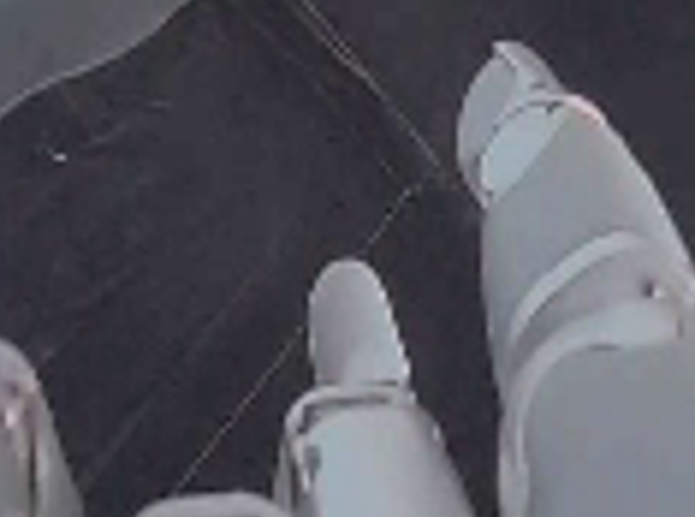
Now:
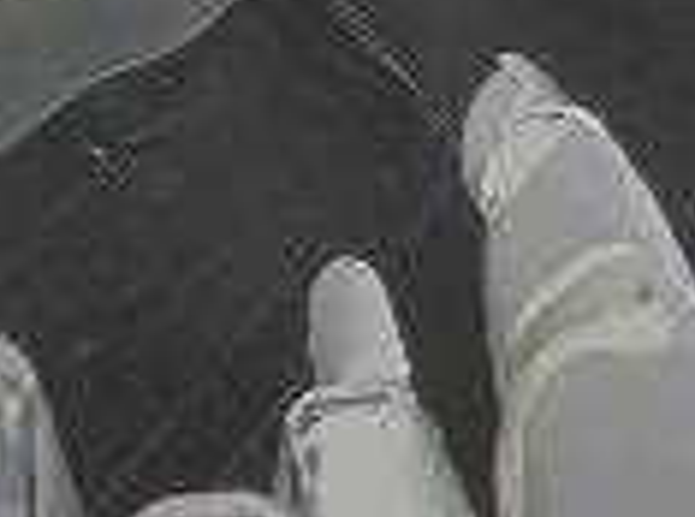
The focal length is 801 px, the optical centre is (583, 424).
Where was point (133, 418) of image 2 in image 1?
[97, 421]
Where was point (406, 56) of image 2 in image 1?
[367, 55]
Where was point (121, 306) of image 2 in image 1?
[83, 308]
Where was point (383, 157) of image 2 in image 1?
[346, 159]
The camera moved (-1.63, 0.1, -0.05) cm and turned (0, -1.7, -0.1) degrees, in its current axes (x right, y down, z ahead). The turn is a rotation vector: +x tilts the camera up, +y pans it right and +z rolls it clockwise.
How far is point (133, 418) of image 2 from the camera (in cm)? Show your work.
In image 1: (97, 421)
Lens distortion: too large to triangulate
Depth ≈ 71.9 cm
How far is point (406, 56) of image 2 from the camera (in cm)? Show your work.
In image 1: (367, 55)
Lens distortion: too large to triangulate
Depth ≈ 93.6 cm
